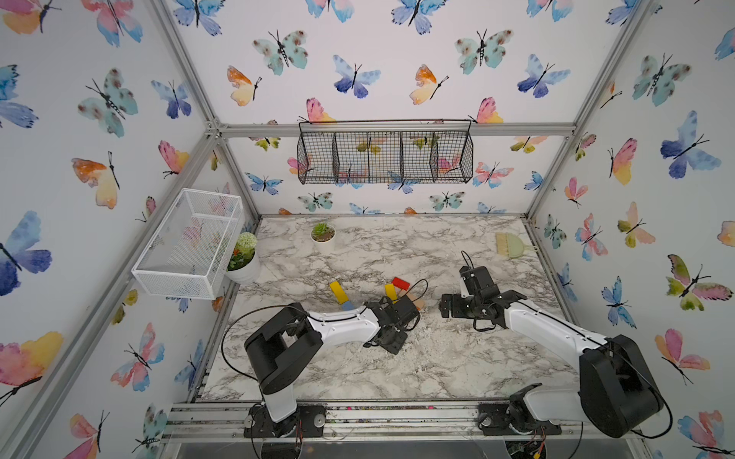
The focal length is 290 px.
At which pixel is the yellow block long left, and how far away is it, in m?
(342, 298), 0.983 m
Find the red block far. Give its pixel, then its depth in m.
(399, 283), 1.032 m
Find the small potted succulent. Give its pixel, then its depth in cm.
(323, 234), 105.8 cm
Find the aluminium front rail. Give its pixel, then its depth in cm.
(454, 418), 76.4 cm
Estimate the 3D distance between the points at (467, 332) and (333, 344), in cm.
52.8
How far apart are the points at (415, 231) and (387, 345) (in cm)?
53.0
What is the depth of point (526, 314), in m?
0.576
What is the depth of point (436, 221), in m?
1.221
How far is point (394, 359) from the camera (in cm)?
85.9
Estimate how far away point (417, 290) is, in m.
1.007
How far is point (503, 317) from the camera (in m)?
0.620
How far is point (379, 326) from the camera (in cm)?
61.5
